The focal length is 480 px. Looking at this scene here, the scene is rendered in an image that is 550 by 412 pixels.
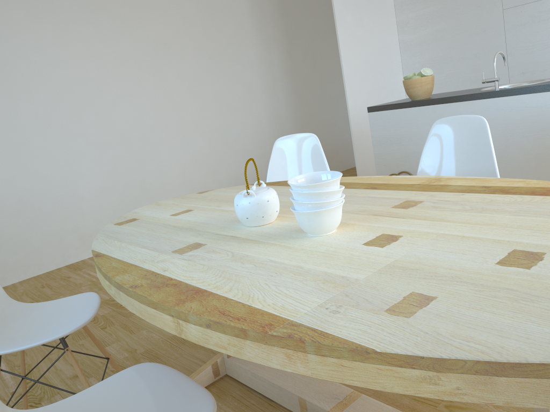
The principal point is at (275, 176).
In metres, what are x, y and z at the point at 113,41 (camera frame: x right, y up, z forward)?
(-1.51, 1.26, 4.44)

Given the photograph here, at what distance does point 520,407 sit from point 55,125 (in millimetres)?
3915

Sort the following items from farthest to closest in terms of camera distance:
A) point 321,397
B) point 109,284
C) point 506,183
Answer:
point 321,397 > point 506,183 > point 109,284

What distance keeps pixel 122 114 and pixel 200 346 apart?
111 inches

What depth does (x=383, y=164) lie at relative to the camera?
337 centimetres

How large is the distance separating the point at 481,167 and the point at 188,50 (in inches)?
144

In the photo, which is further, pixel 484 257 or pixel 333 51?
pixel 333 51

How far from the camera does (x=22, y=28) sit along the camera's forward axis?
155 inches

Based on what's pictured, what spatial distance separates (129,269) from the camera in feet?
4.24

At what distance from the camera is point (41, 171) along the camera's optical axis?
405cm

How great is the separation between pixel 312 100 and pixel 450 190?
15.5 feet

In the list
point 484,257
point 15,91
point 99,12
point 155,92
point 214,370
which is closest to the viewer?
point 484,257

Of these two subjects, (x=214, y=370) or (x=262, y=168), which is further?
(x=262, y=168)

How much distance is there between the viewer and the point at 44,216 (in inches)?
160

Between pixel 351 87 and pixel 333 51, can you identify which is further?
pixel 333 51

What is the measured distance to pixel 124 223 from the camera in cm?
191

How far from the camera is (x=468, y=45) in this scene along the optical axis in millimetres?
4533

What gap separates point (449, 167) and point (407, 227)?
3.47ft

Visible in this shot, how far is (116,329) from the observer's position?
2.68 m

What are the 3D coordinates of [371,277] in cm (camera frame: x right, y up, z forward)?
(20, -20, 96)

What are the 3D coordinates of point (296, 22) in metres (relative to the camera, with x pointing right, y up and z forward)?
(0.27, 1.93, 5.96)

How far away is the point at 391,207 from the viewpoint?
1456 millimetres

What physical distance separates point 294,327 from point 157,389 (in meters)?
0.56
